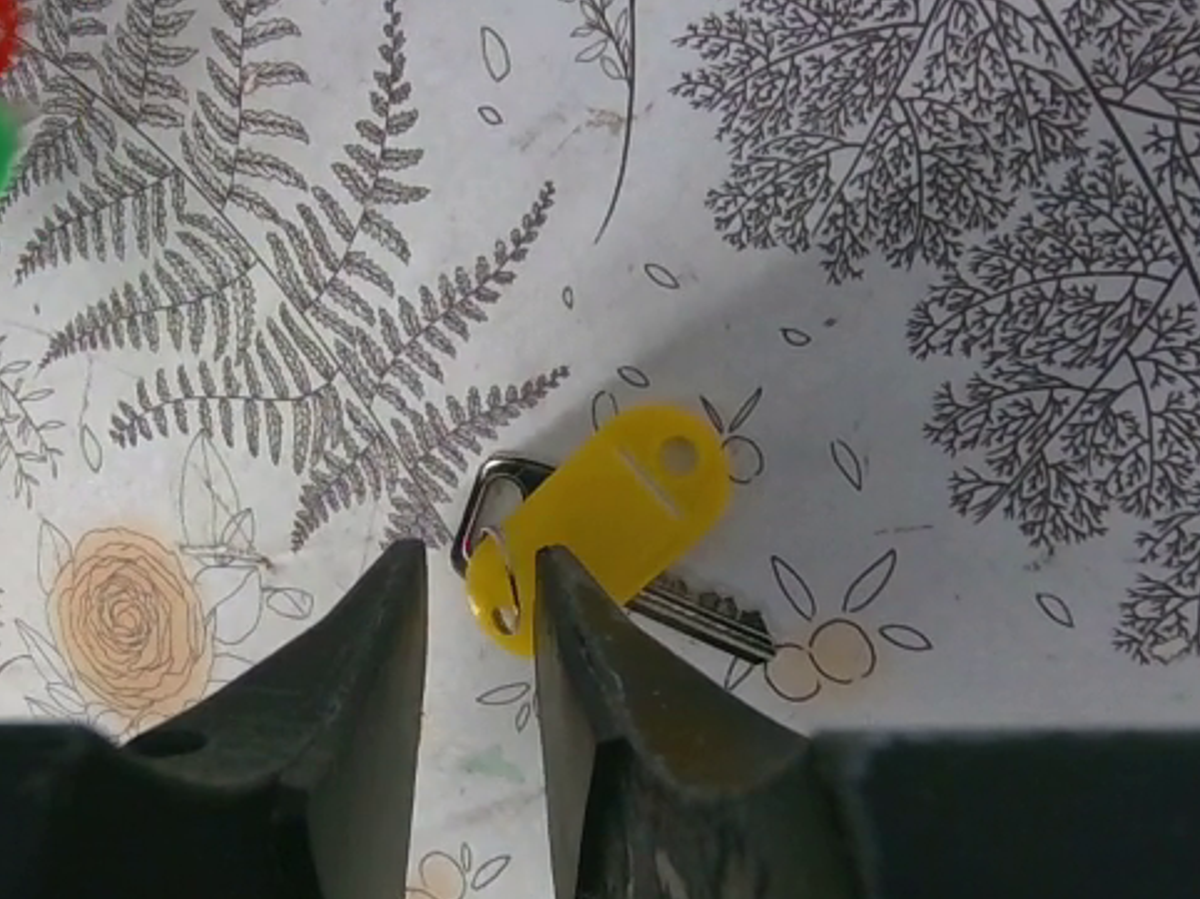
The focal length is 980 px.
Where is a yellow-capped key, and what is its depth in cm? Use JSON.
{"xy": [618, 519], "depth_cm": 14.4}
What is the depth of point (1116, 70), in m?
0.119
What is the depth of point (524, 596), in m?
0.152
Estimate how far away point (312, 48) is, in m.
0.161
